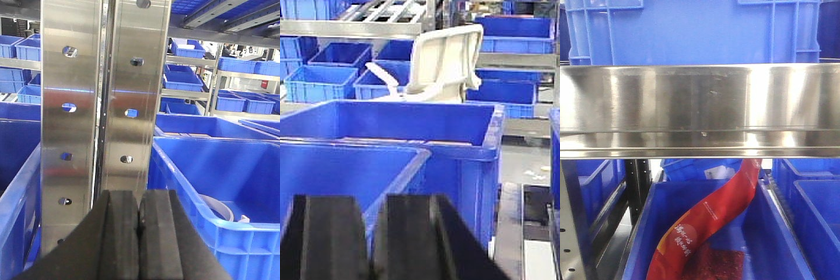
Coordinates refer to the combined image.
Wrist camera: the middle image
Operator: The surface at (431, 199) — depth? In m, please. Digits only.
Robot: 0.12
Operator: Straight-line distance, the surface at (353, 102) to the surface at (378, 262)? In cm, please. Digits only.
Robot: 112
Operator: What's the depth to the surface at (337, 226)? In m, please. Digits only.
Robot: 0.11
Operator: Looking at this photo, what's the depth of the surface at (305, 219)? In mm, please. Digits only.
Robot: 108
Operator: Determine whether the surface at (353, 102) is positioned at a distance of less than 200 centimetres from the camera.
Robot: Yes.
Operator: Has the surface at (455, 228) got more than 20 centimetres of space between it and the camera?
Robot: No.
